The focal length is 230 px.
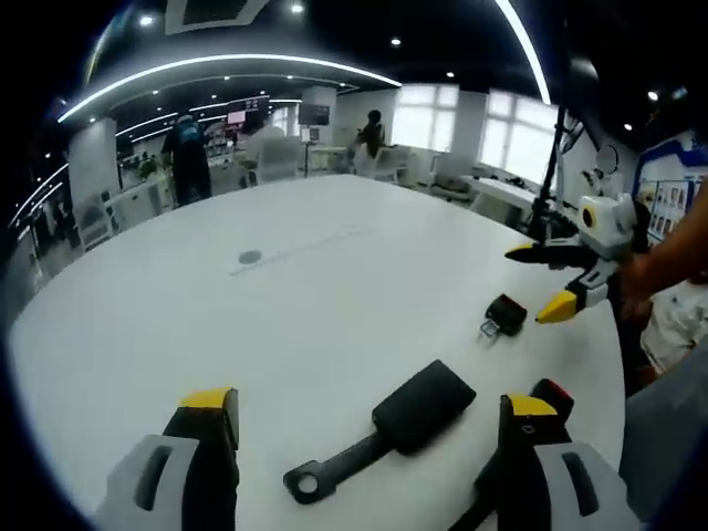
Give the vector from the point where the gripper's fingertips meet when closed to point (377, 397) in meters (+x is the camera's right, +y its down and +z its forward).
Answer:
(0.009, 0.040, 0.074)

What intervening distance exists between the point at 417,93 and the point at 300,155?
3349mm

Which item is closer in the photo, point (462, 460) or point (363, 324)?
point (462, 460)

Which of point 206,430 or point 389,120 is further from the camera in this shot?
point 389,120

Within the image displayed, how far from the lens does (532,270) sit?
1.379 feet

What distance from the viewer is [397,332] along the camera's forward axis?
0.841ft

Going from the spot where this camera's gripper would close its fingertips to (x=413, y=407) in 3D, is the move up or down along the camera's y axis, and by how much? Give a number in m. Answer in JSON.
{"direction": "down", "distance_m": 0.032}

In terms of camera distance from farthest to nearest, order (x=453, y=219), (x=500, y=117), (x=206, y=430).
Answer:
(x=500, y=117), (x=453, y=219), (x=206, y=430)

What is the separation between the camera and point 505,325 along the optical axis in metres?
0.261

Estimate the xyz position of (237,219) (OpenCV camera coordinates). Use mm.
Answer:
(-320, -165, 514)

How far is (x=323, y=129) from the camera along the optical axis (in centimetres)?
406.8

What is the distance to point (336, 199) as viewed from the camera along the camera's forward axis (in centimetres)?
68.4

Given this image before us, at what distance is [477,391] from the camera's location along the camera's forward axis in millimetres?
195

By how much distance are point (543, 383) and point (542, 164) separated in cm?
420.2

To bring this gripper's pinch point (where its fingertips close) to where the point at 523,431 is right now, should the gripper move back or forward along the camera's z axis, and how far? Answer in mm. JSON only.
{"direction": "back", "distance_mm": 53}

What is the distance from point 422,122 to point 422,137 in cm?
35.8

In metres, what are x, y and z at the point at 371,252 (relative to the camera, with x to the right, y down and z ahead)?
(0.012, -0.056, 0.406)

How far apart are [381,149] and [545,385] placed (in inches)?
134.06

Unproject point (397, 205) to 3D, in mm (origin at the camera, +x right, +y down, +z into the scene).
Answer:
(102, -241, 676)

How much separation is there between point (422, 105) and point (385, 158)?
2.146 meters

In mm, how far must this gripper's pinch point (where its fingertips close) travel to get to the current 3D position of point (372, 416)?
60

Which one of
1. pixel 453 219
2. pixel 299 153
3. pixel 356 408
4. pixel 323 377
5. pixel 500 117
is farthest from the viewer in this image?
pixel 500 117

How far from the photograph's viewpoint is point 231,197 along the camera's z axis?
0.697 metres

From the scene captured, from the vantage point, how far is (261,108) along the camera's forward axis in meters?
2.653

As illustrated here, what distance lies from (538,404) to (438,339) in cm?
17.6

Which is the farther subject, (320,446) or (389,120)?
(389,120)

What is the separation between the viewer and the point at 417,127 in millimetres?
3957
